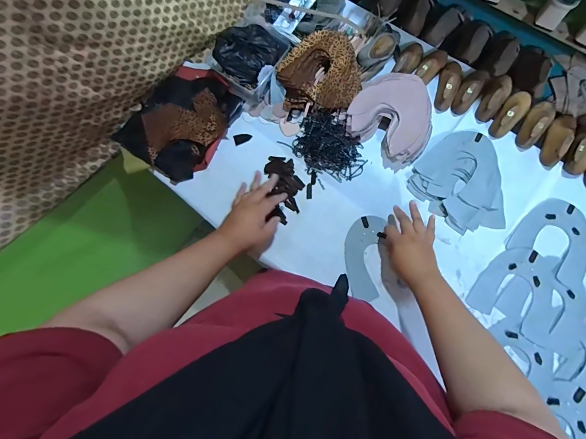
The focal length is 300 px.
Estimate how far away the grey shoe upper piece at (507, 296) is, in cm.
60.7
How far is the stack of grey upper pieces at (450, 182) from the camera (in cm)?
67.0
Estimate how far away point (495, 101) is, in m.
0.70
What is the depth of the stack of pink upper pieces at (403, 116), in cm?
70.3
